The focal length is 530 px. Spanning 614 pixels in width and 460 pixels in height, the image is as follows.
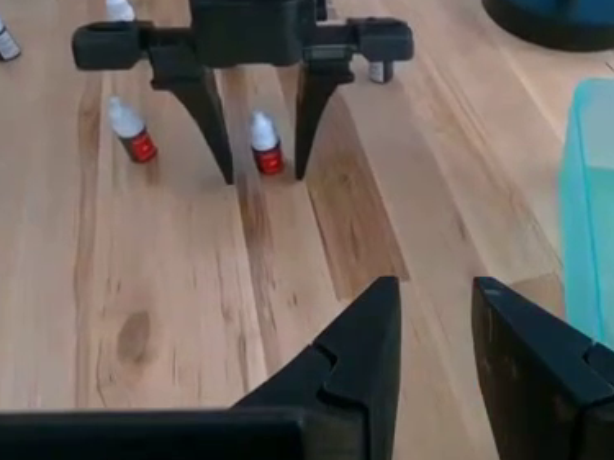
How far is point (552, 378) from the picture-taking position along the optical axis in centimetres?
6.2

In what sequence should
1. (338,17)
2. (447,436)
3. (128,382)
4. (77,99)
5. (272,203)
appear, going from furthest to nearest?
(338,17)
(77,99)
(272,203)
(128,382)
(447,436)

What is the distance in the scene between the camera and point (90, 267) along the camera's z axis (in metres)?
0.334

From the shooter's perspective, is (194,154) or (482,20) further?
(482,20)

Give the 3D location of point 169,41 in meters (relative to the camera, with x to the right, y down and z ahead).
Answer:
(-0.073, -0.103, 0.300)

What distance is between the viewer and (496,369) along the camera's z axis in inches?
3.30

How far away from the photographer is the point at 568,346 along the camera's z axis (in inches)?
2.75

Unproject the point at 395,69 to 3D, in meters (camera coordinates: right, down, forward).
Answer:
(0.070, -0.125, 0.405)

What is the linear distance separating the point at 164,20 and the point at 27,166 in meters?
0.172

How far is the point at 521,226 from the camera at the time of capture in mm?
312

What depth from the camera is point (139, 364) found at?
296 millimetres

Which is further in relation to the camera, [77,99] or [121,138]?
[77,99]

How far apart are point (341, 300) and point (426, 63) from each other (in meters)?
0.214

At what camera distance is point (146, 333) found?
0.305 m

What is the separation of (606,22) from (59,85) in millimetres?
424

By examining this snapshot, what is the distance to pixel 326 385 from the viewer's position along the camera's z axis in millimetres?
65

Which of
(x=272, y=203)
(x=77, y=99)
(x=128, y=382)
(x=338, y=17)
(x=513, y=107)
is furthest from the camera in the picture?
(x=338, y=17)

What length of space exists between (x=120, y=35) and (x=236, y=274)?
143 mm

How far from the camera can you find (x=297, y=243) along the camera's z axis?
0.325m

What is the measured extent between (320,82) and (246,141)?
0.296 feet

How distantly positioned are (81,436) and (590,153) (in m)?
0.357

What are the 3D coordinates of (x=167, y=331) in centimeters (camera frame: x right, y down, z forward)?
(-7.3, 5.4, 30.4)

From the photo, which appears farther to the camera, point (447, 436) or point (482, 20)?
point (482, 20)
